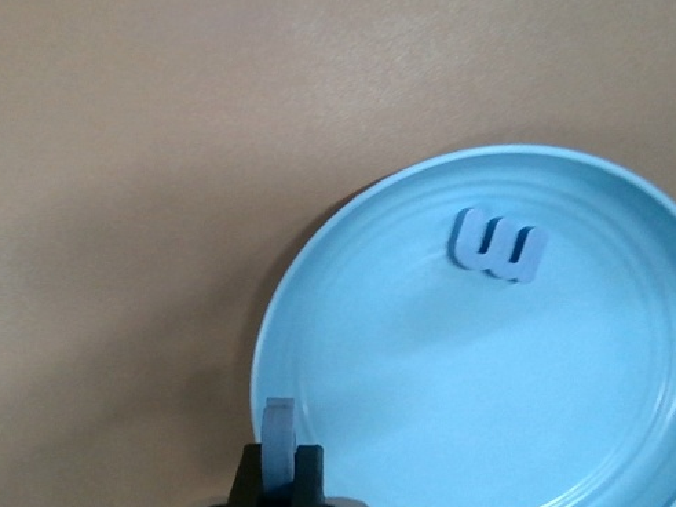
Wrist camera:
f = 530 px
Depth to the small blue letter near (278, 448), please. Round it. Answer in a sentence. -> In camera coordinates, the small blue letter near (278, 448) has a depth of 0.14 metres.
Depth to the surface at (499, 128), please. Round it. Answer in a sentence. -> In camera coordinates, the surface at (499, 128) has a depth of 0.22 metres.
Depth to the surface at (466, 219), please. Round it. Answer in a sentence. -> In camera coordinates, the surface at (466, 219) has a depth of 0.22 metres.
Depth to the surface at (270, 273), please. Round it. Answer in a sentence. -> In camera coordinates, the surface at (270, 273) has a depth of 0.22 metres.
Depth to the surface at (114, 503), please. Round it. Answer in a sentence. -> In camera coordinates, the surface at (114, 503) has a depth of 0.24 metres.
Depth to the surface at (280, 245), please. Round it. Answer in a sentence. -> In camera coordinates, the surface at (280, 245) has a depth of 0.22 metres.
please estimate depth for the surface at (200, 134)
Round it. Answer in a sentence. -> The distance from the camera to the surface at (200, 134) is 0.21 metres.
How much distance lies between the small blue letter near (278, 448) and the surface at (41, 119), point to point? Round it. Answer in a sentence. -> Taking depth into account, the small blue letter near (278, 448) and the surface at (41, 119) are 0.16 metres apart.
